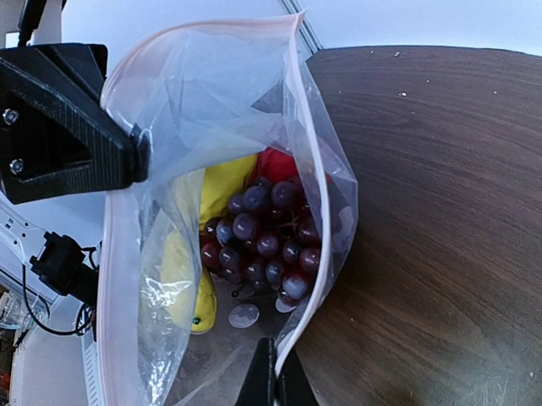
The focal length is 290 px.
Camera distance of the surface at (346, 256)?
[1] 0.261 meters
[2] 0.153 meters
-> [1] 0.261 meters
Does the camera see the surface at (382, 356) at a greater distance than the surface at (490, 362)?
[1] No
[2] Yes
-> [2] Yes
Depth estimate for the surface at (313, 382), please.
[1] 0.120 meters
[2] 0.196 meters
-> [2] 0.196 meters
What is the distance between the camera and the surface at (80, 82)?
[1] 0.082 meters
[2] 0.046 meters
[3] 0.145 meters
[4] 0.026 meters
-> [1] 0.082 meters
